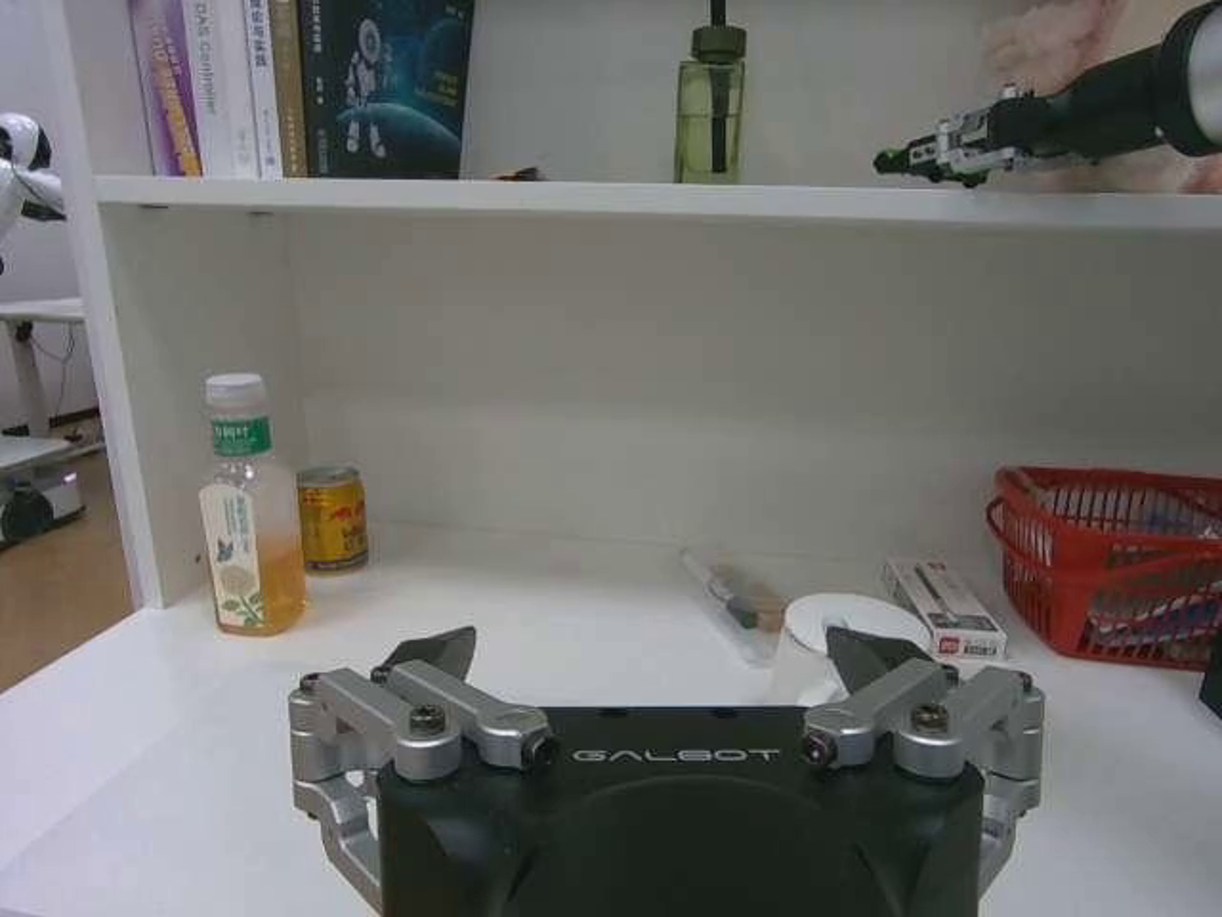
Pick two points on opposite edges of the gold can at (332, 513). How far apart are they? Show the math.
True size ~ 9.7 cm
Edge pixels: (329, 466), (337, 569)
Size in the image = sqrt((337 - 329)**2 + (569 - 466)**2) = 103 px
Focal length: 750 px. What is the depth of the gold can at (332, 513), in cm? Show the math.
Distance from the camera = focal length * true size / size in the image = 750 * 9.7 / 103 = 70.6 cm
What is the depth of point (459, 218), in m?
0.729
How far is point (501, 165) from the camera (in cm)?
71.8
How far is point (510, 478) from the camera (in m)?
0.809
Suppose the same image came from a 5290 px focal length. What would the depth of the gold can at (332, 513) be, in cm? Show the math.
Distance from the camera = focal length * true size / size in the image = 5290 * 9.7 / 103 = 498.2 cm
